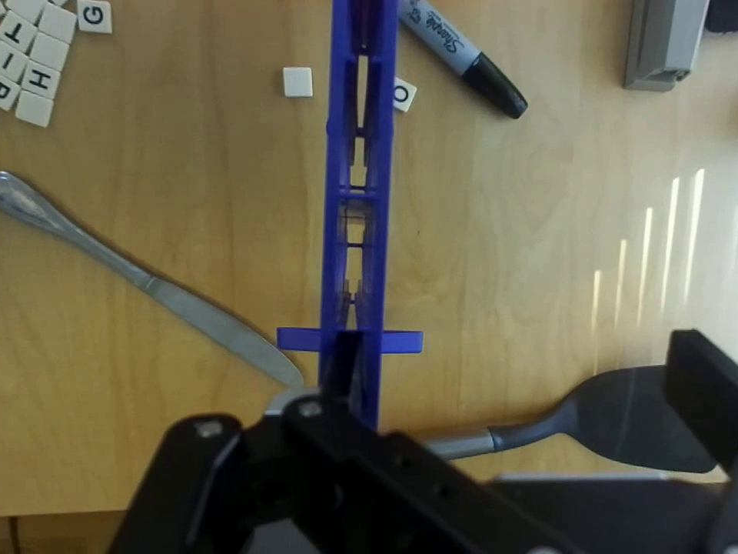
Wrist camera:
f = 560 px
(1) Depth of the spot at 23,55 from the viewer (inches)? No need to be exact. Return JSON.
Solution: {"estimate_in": 15}
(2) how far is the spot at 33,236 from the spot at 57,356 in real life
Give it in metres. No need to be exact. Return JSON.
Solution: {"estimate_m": 0.09}
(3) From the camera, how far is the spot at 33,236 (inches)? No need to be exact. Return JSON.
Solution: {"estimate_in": 16}
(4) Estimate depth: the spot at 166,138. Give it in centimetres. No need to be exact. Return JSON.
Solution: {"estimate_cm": 40}
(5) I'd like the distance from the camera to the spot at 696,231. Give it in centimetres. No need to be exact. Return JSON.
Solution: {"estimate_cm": 45}
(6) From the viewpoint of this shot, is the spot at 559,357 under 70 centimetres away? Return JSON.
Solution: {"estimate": true}
